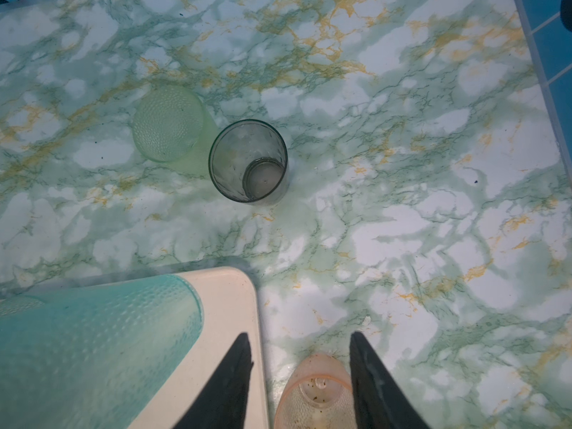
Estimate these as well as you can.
How far off is point column 461, row 378 from whoever took this picture, in cm? -> 24.3cm
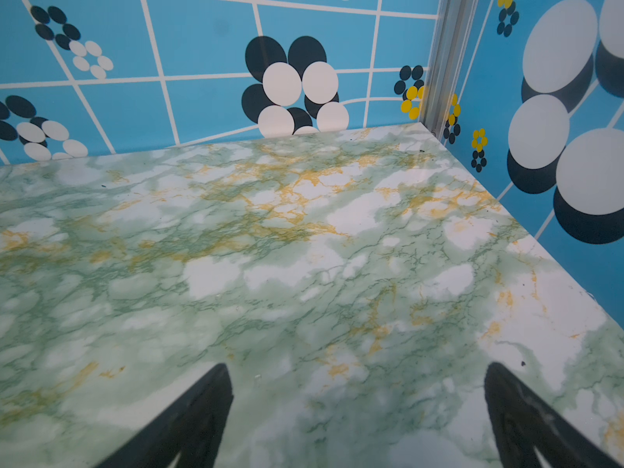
How far off is point column 425, row 106 from whoever took this picture, in cm? -> 44.6cm
